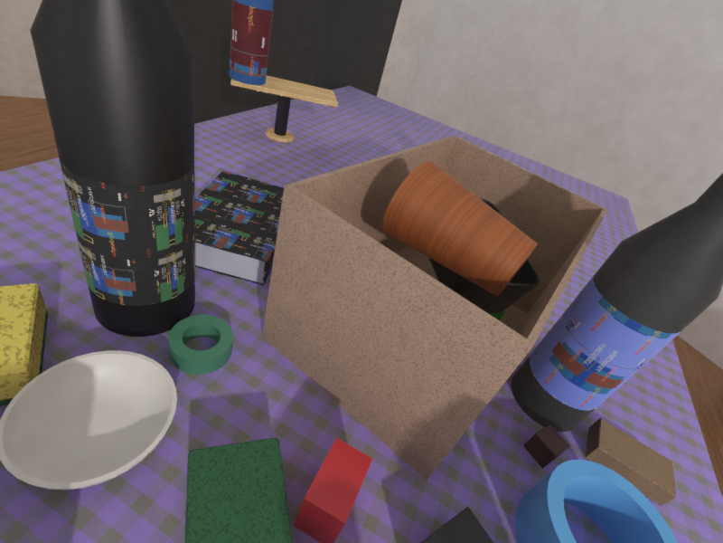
Of the cup @ [456, 228] and the box @ [632, 461], the more remote from the camera is the box.
Between pixel [243, 326] and pixel [207, 363], the nearer to the camera turns out to be pixel [207, 363].
From the camera's viewpoint, the closer of the block @ [546, 445] and the bowl @ [87, 420] is the bowl.
In this photo, of pixel [143, 387] and pixel [390, 164], the more distant one is pixel [390, 164].
Pixel [208, 97] has a depth from the camera of 125.7 cm.
The distance from the camera to pixel [353, 223] comes out to 40.6 cm.
The camera is separated from pixel [68, 223] by 44.8 cm.
